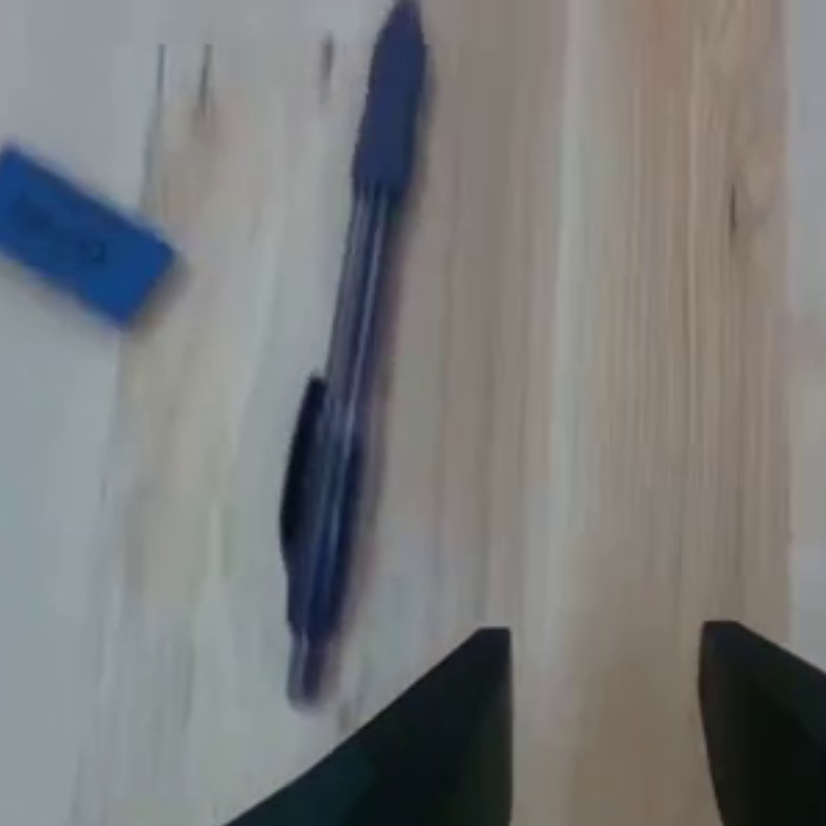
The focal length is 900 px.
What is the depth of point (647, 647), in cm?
16.1
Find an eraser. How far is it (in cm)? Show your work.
Location: (65, 236)
Edge pixels: (41, 280), (94, 196)
Size in pixels = √((94 − 41)² + (280 − 196)²) = 99 px
Physical size ≈ 2.0 cm
Depth = focal length × physical size ÷ size in pixels = 900 × 2.0 ÷ 99 = 18.2 cm
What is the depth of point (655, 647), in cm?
16.1
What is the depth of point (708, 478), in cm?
16.5
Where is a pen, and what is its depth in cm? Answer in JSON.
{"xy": [347, 361], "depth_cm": 17.4}
